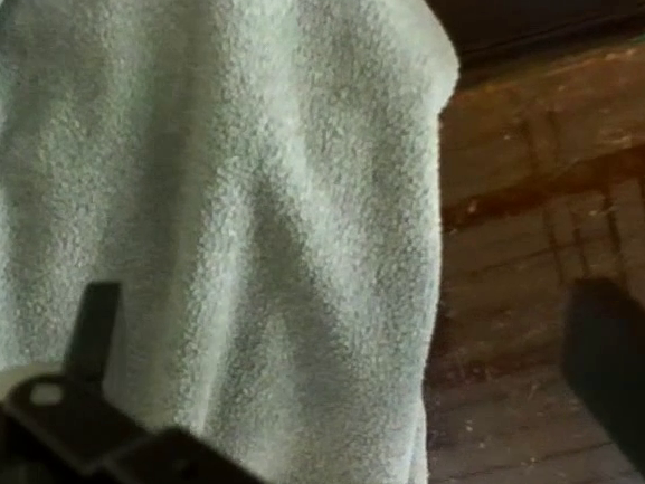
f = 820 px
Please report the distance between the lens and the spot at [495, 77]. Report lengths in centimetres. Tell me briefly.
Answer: The spot at [495, 77] is at a depth of 21.4 cm.
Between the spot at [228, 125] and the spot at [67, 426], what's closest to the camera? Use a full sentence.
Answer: Comparing the spot at [228, 125] and the spot at [67, 426], the smaller distance from the camera belongs to the spot at [67, 426].
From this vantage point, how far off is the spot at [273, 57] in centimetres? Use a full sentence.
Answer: The z-distance from the camera to the spot at [273, 57] is 19.5 cm.
